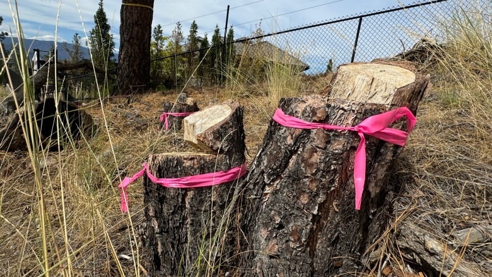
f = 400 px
Q: distance between the yellow tape on trunk at pixel x=137, y=5 and pixel x=288, y=164? Roughly is fine.
3.5 m

Compute the depth of pixel x=339, y=88 in camera coordinates. Roughly is fine.
2.1 m

Does the yellow tape on trunk at pixel x=137, y=5 sit beyond the 11 m mark from the camera?
Nope

depth from camera for pixel x=219, y=188
Roughly is fine.
2.1 m

How far back from the lens is pixel x=288, y=164? Roughly is fine.
2.0 m

So how far is pixel x=219, y=188 from pixel x=388, y=123? Roughly is fine.
0.9 m

Give me the depth of pixel x=388, y=123. Roughly is fine.
2.0 m

